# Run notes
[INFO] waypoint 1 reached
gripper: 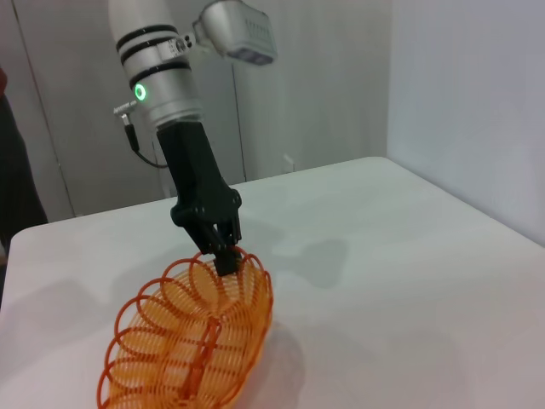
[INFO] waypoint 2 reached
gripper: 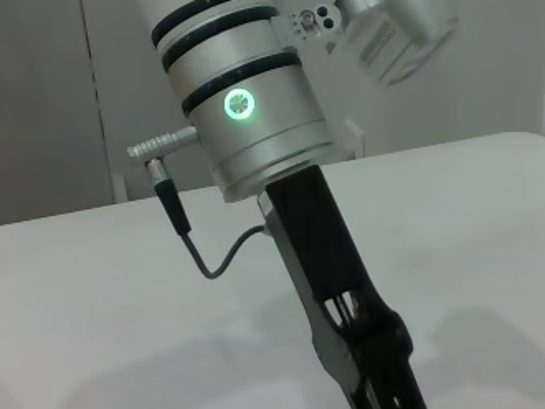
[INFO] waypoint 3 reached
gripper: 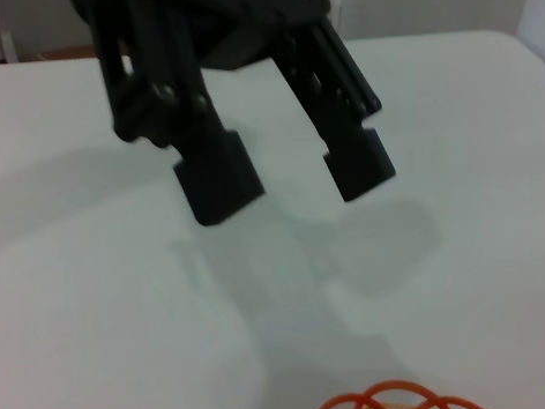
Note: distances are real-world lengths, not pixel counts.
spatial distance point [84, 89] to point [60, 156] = 9.3 centimetres
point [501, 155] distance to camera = 54.8 centimetres
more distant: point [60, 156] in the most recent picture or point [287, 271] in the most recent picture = point [60, 156] in the most recent picture
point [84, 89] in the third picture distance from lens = 57.6 centimetres
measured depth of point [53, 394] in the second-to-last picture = 58.9 centimetres
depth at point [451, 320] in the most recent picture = 40.8 centimetres
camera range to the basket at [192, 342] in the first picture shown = 44.7 centimetres
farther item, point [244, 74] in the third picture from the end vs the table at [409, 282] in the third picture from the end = point [244, 74] in the third picture from the end
